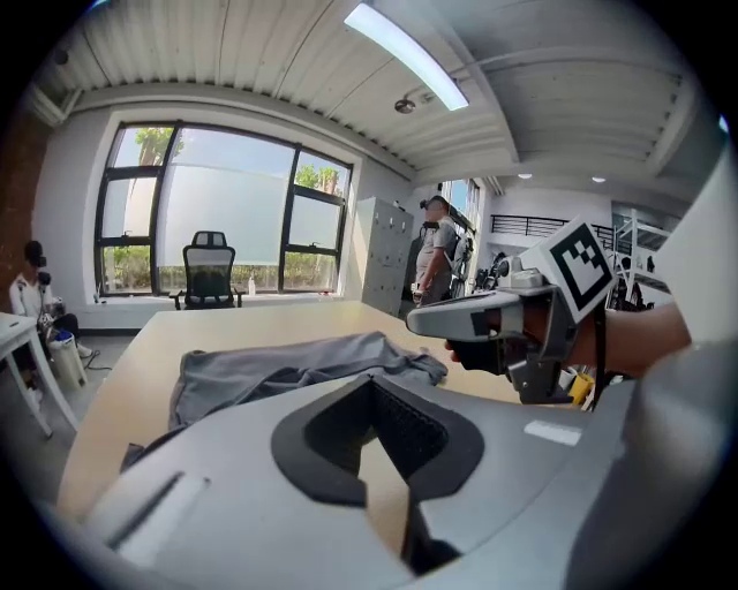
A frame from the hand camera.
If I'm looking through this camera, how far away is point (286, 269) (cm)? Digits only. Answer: 239.2
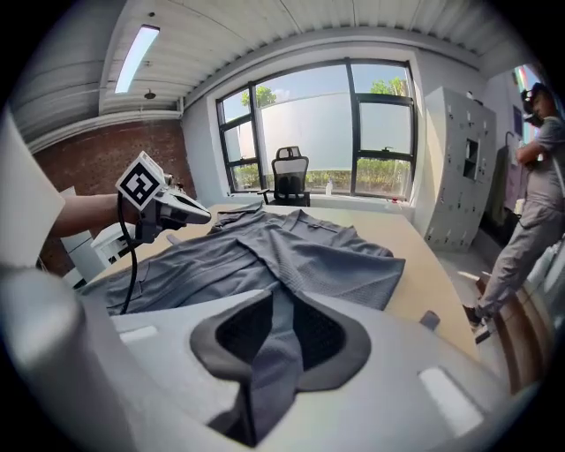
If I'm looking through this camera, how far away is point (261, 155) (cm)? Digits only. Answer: 233.5
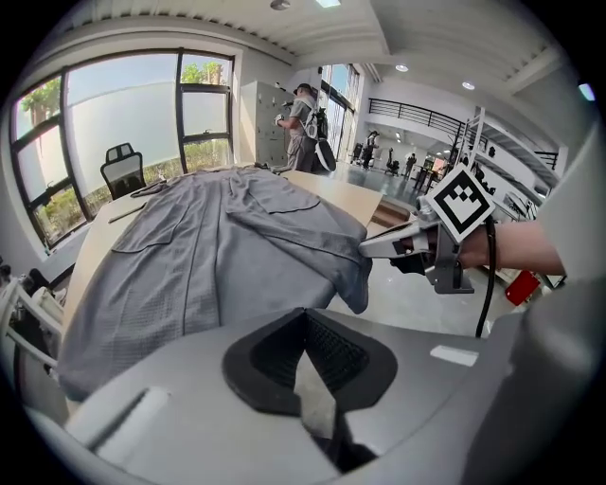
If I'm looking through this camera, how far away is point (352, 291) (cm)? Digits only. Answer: 18.6
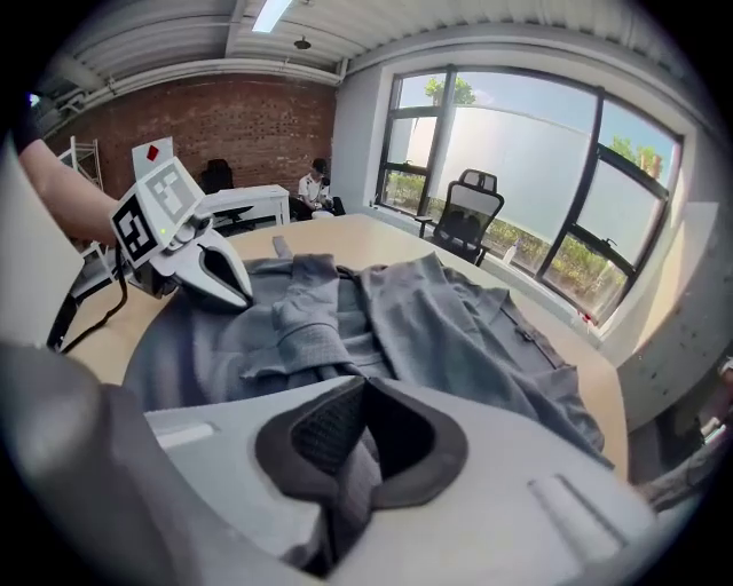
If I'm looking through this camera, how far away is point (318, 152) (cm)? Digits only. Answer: 258.4
